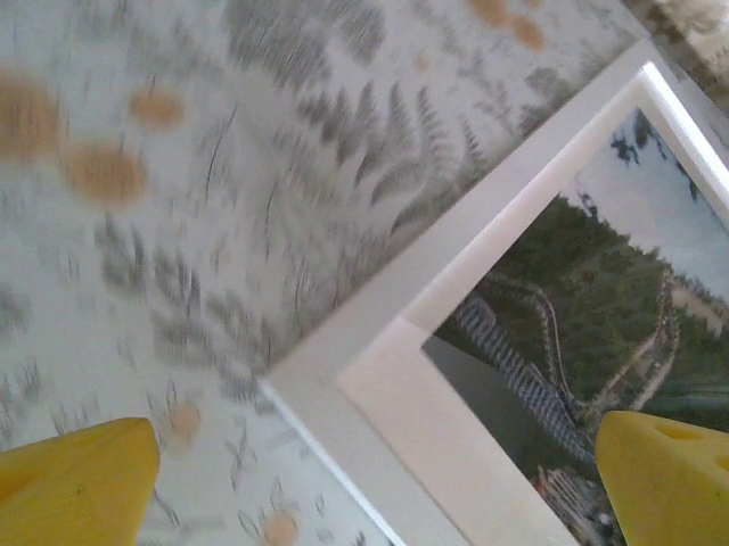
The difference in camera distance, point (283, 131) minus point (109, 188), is 4.2 centimeters.
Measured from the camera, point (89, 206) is 17.4 centimeters away.
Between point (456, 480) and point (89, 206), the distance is 20.2 centimeters.
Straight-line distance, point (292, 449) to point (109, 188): 13.1 centimeters.
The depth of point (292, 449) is 18.4 centimeters.
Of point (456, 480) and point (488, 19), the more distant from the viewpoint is point (488, 19).
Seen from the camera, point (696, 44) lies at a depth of 44.4 centimeters.
